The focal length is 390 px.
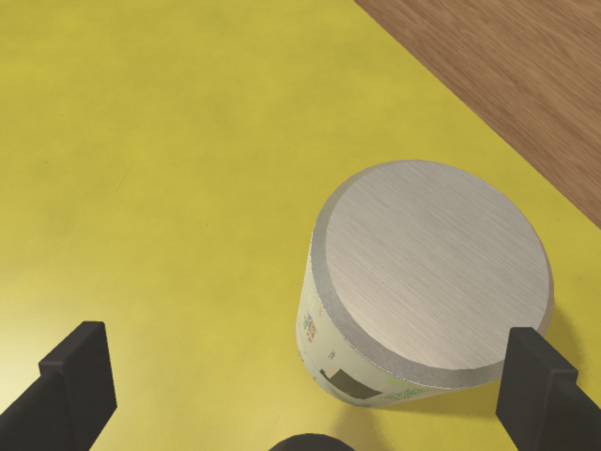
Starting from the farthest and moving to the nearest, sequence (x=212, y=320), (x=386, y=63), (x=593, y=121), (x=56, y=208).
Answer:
(x=593, y=121) → (x=386, y=63) → (x=56, y=208) → (x=212, y=320)

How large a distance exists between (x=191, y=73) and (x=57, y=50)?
0.11 m

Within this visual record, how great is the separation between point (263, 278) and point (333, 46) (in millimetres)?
210

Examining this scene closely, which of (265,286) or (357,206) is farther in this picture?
(265,286)

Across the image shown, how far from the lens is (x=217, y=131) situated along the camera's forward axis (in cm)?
27.2

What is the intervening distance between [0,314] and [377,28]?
33.9 centimetres

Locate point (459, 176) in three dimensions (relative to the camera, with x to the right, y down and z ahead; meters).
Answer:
(0.053, -0.016, 0.128)

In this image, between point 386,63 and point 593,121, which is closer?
point 386,63

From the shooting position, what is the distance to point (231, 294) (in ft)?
0.71

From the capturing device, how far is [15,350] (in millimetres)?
198

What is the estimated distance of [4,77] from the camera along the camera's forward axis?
0.933ft

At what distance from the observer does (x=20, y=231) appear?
22.8 centimetres

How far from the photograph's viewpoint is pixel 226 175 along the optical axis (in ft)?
0.84

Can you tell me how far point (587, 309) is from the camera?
22.5 centimetres

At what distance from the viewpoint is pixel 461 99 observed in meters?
0.64

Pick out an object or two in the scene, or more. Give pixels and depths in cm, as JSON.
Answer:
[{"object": "can", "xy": [417, 284], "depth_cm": 10.9}]

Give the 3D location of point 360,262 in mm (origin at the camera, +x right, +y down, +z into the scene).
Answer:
(17, 11, 111)

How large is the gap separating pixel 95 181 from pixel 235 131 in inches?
3.82
